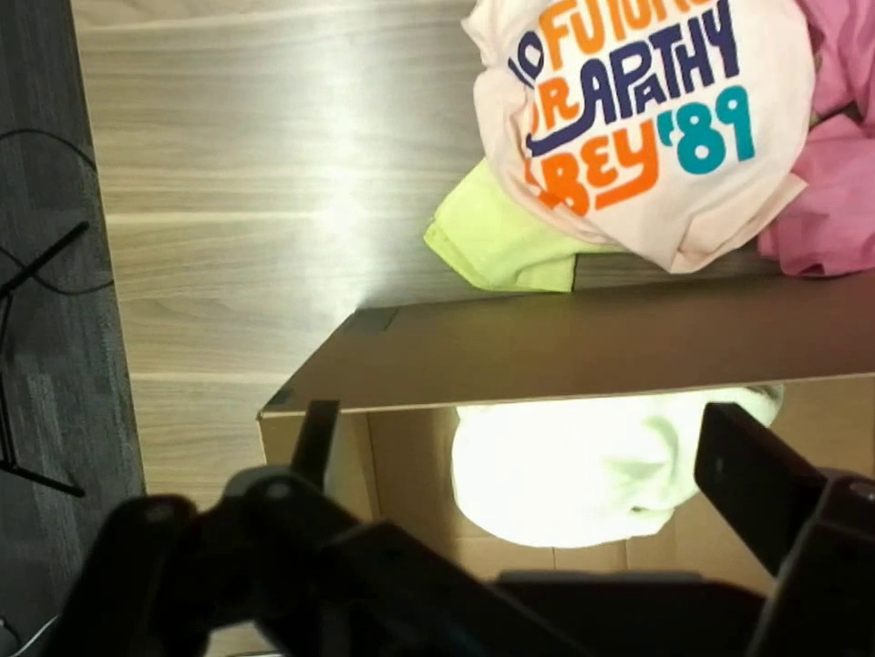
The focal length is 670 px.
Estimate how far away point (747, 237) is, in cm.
52.2
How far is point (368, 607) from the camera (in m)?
0.09
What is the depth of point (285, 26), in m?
0.59
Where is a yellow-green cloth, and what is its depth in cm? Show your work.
Position in the image: (499, 247)
Endpoints: (444, 200), (572, 283)
Span in pixels = √((572 − 444)² + (283 − 200)²) = 153 px
True span ≈ 13.5 cm
Distance from the camera = focal length × true span ÷ span in pixels = 670 × 13.5 ÷ 153 = 59.1 cm
